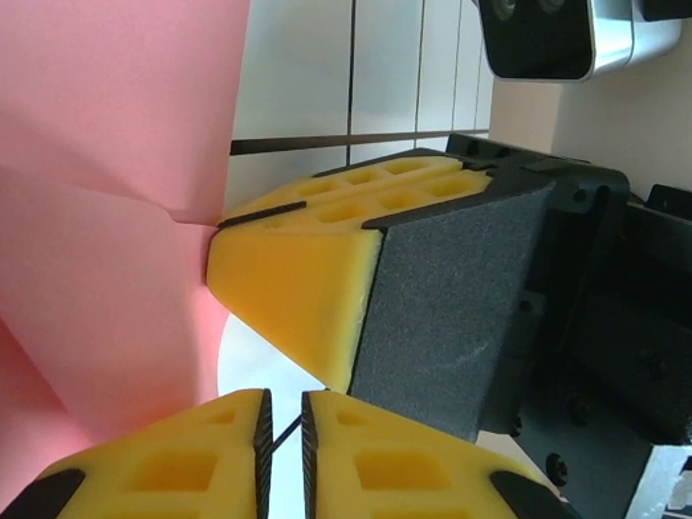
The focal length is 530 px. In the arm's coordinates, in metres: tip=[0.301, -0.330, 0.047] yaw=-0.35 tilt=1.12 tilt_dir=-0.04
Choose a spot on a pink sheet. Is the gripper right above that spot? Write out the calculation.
Pink sheet: pixel (51, 47)
Spot straight below the gripper: (133, 371)
Offset right in the picture ≈ -0.015 m
Offset up in the picture ≈ 0.064 m
Picture right, in the arm's axes = (cos(yaw), sin(yaw)) = (cos(-0.35), sin(-0.35)) = (0.939, -0.343)
Picture up, in the arm's axes = (-sin(yaw), cos(yaw)) = (0.343, 0.939)
Move = offset right * picture right + offset up * picture up = -0.015 * (0.939, -0.343) + 0.064 * (0.343, 0.939) = (0.008, 0.065) m
Goal = tip + move = (0.301, -0.330) + (0.008, 0.065) = (0.309, -0.265) m
Distance to move = sqrt(0.008^2 + 0.065^2) = 0.065 m
Lined up (within 0.02 m)? 0.065 >= 0.02, so no
